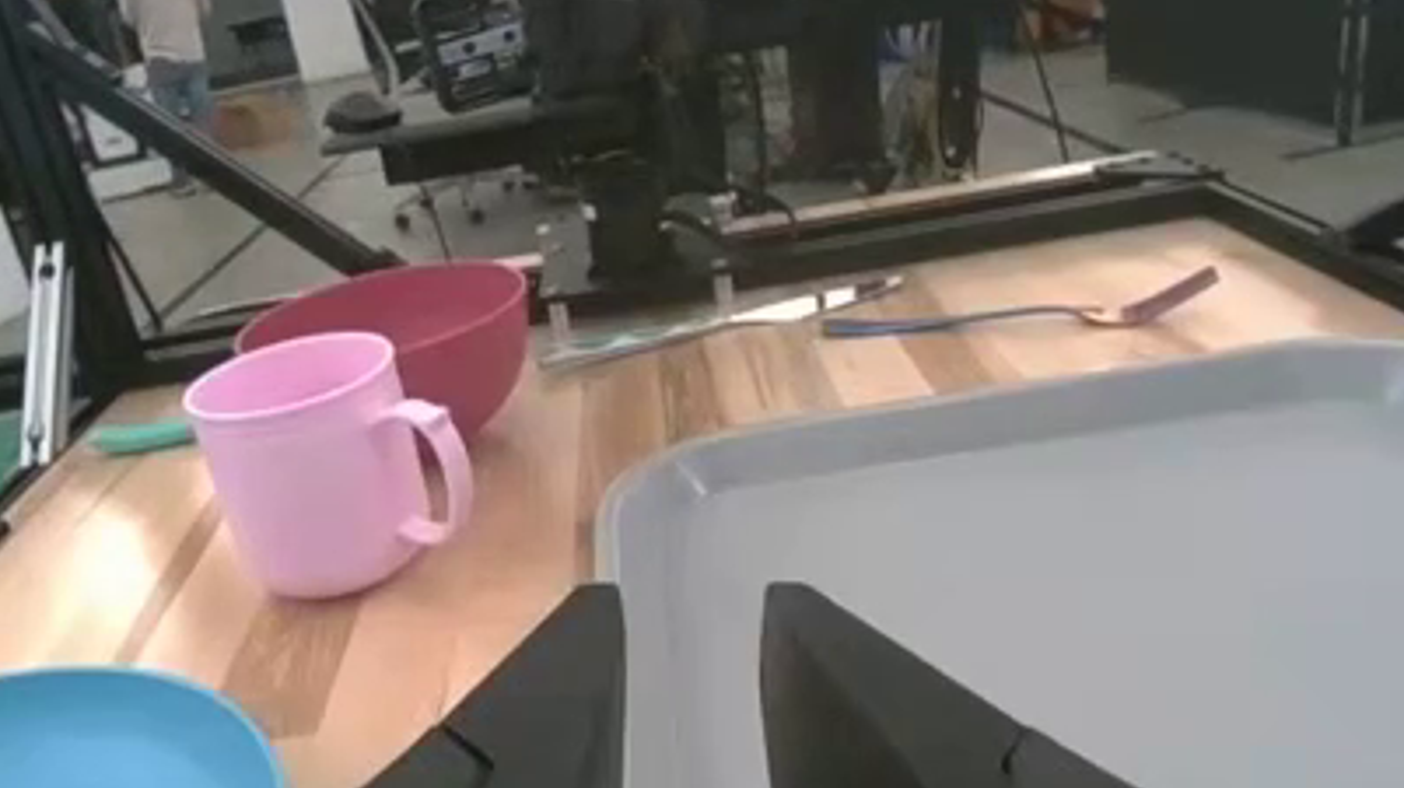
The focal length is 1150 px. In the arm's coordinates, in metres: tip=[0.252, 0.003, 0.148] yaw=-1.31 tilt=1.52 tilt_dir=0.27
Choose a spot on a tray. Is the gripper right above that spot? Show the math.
Tray: pixel (1213, 565)
Spot straight below the gripper: below the image
Offset right in the image: about 0.183 m
Offset up in the image: about 0.241 m
Image right, in the arm's axes = (cos(yaw), sin(yaw)) = (cos(-1.31), sin(-1.31)) = (0.258, -0.966)
Image up, in the arm's axes = (-sin(yaw), cos(yaw)) = (0.966, 0.258)
Move = offset right * image right + offset up * image up = 0.183 * (0.258, -0.966) + 0.241 * (0.966, 0.258) = (0.280, -0.115) m
Goal = tip + move = (0.252, 0.003) + (0.280, -0.115) = (0.532, -0.112) m
Distance to move = sqrt(0.280^2 + (-0.115)^2) = 0.303 m
Lined up (within 0.02 m)? 0.303 >= 0.02, so no
